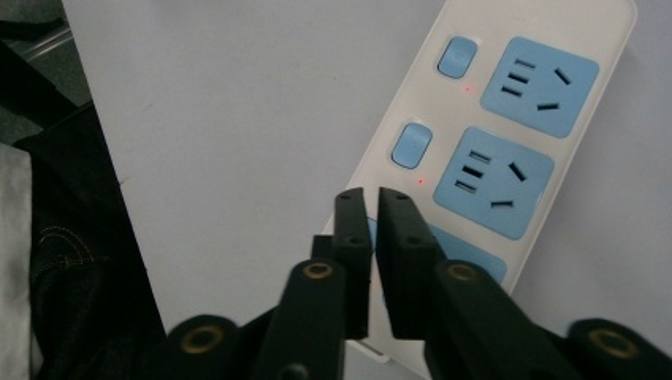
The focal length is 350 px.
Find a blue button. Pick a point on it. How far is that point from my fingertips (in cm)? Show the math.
Where the fingertips would meet: at (362, 209), depth ≈ 11.2 cm
Blue button: at (460, 51), depth ≈ 14.0 cm
Ahead = object depth - fingertip depth = 14.0 - 11.2 = 2.8 cm
Right of the fingertips ≈ 4.2 cm
Down from the fingertips ≈ -6.3 cm
Distance = √(ahead² + right² + down²) = √(2.8² + 4.2² + (-6.3)²) = 8.1 cm
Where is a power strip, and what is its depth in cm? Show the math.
Location: (474, 144)
Edges: (409, 72), (576, 149)
Apparent size = √((576 - 409)² + (149 - 72)²) = 184 px
Physical size ≈ 6.9 cm
Distance = focal length × physical size / apparent size = 350 × 6.9 / 184 = 13.1 cm
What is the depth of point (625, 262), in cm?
14.0
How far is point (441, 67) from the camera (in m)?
0.141
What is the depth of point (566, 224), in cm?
14.7
